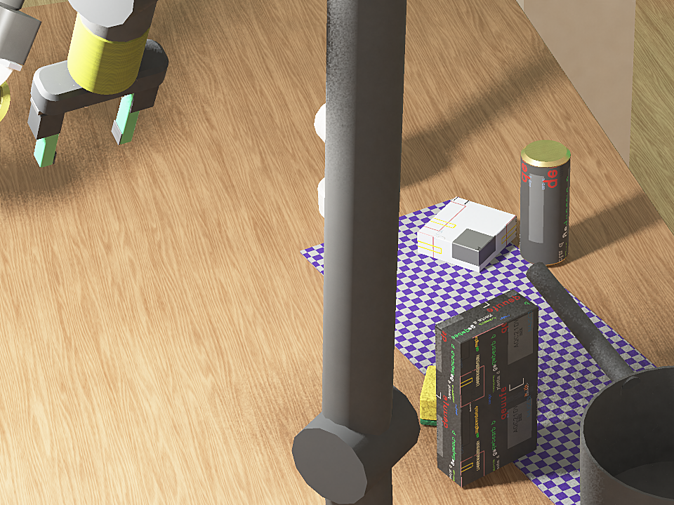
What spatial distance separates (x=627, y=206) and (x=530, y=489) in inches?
20.12

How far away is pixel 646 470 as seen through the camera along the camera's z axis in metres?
2.178

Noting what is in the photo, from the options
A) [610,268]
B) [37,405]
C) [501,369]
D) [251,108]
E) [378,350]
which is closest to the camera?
[378,350]

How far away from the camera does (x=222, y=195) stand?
262.7 cm

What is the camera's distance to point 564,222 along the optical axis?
2.452 m

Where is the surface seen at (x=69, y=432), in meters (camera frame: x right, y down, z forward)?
(-0.267, 0.180, 2.271)

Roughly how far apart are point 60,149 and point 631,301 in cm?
73.6

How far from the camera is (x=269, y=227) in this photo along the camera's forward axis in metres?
2.567

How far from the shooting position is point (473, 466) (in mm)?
2169

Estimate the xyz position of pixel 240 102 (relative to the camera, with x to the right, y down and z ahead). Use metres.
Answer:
(-0.119, -0.186, 2.803)

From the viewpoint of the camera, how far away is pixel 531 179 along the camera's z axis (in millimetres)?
2417

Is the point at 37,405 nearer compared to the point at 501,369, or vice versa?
the point at 501,369

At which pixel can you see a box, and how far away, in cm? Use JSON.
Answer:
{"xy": [467, 234], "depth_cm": 248.3}

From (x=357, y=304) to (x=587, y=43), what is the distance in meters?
1.818

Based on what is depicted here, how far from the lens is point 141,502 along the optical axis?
2.177 meters

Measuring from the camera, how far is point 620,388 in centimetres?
212.1

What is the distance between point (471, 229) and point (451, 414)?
0.397 m

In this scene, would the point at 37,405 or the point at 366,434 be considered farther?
the point at 37,405
